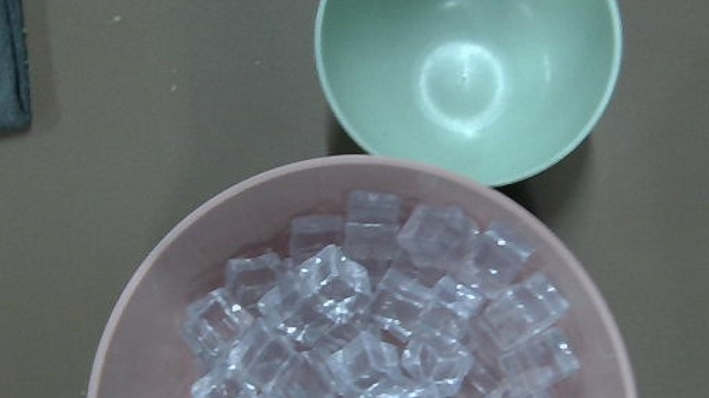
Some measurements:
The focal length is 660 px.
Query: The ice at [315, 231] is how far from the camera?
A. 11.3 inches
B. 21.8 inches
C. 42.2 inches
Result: A.
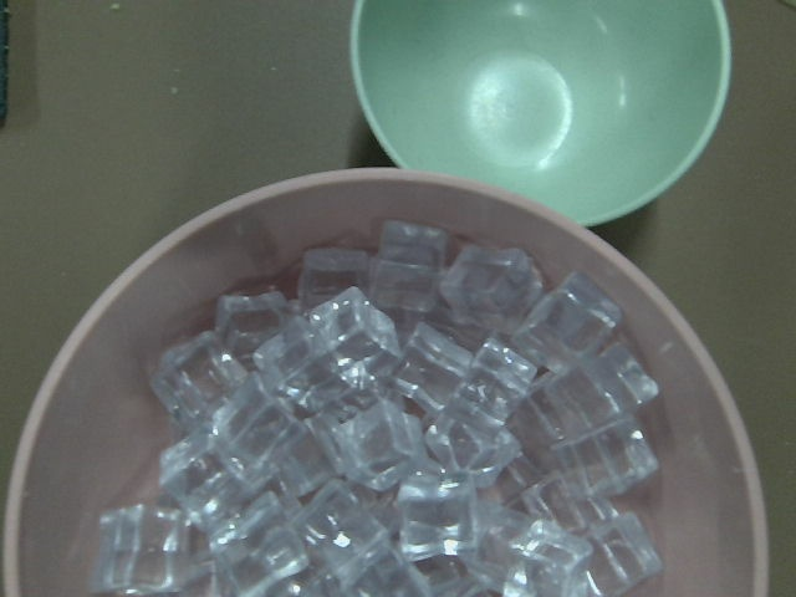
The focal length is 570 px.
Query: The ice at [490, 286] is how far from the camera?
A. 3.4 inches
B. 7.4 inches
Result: B.
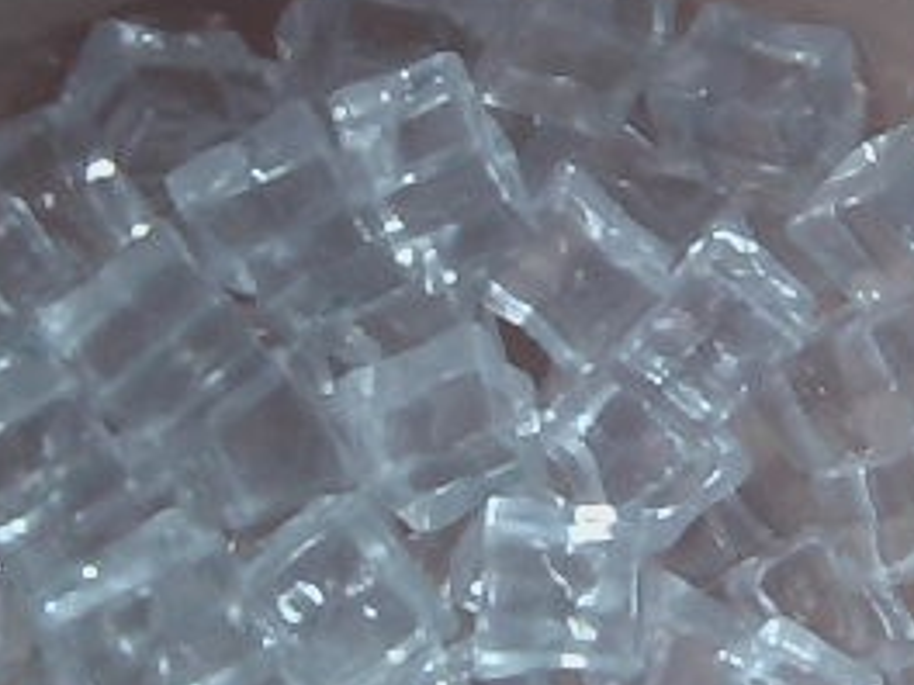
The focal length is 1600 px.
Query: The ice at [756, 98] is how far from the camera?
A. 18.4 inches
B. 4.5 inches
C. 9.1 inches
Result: C.
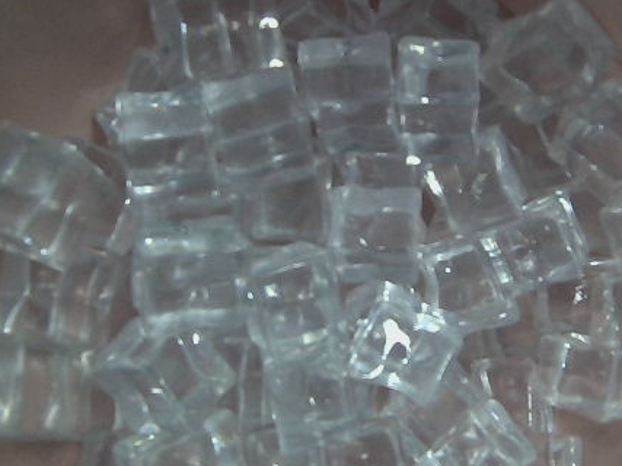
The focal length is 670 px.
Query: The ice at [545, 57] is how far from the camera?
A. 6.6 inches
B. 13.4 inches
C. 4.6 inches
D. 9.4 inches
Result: A.
